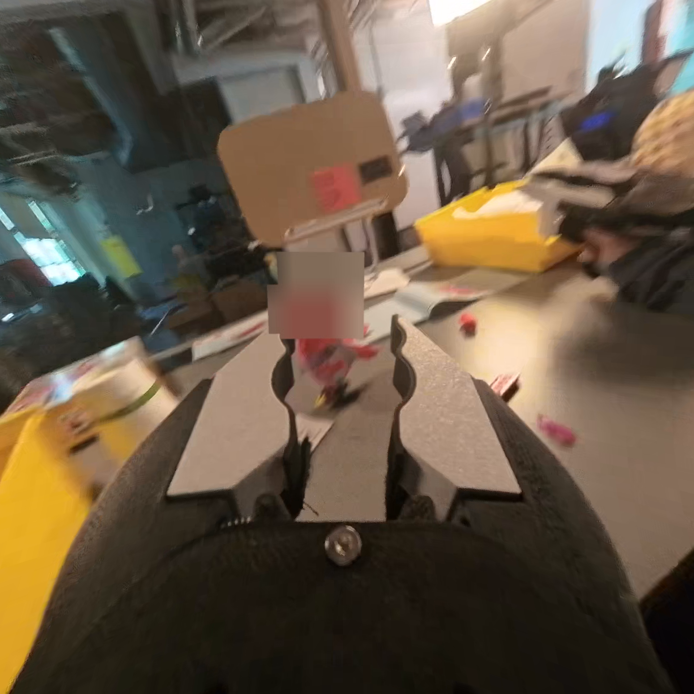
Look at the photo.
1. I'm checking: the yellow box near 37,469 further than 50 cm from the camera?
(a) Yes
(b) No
b
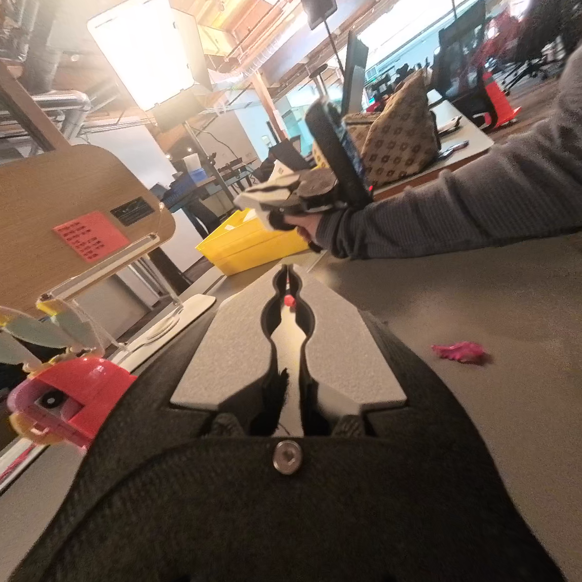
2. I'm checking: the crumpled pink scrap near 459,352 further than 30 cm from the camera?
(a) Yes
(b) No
b
